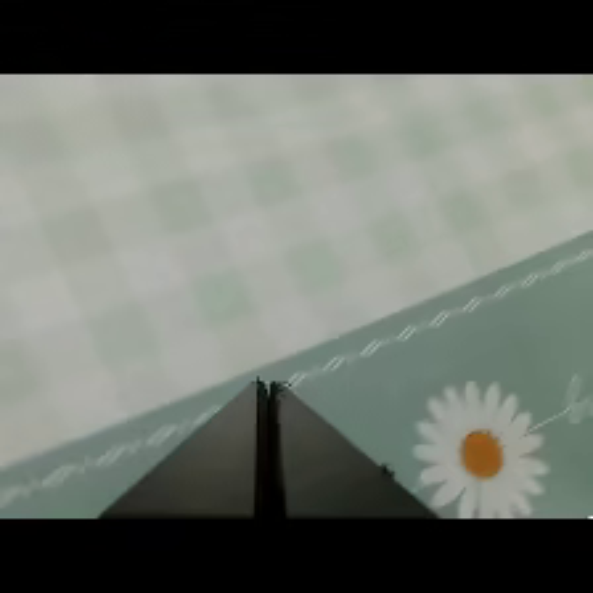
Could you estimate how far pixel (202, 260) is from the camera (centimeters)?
about 46.7 centimeters
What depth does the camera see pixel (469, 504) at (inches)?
about 19.3 inches
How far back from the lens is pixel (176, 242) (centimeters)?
about 46.5 centimeters
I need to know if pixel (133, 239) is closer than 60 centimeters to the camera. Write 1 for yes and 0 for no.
1
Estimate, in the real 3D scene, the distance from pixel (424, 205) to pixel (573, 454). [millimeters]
about 245 millimeters
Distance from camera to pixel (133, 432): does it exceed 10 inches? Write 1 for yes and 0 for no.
1
